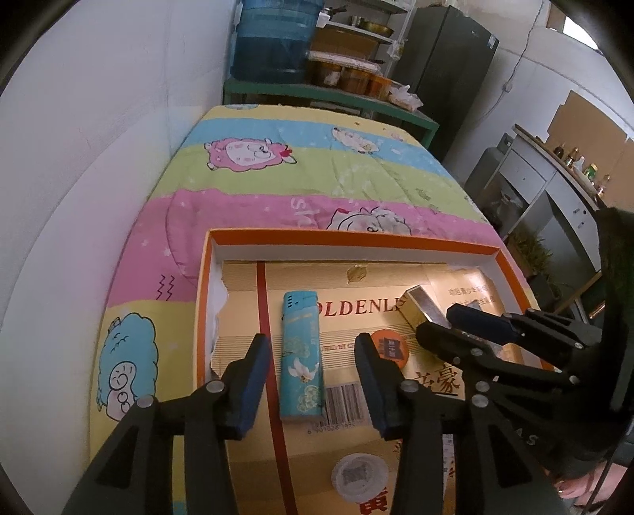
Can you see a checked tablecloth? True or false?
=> false
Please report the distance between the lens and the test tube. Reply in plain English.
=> I can't see the test tube here.
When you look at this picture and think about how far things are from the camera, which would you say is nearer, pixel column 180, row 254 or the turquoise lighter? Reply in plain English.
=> Between pixel column 180, row 254 and the turquoise lighter, the one more in the foreground is the turquoise lighter.
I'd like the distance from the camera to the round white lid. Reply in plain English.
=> Seen from the camera, the round white lid lies at a depth of 10.2 centimetres.
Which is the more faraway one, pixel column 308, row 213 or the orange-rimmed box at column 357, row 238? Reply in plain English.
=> Given pixel column 308, row 213 and the orange-rimmed box at column 357, row 238, the farther one from the lens is pixel column 308, row 213.
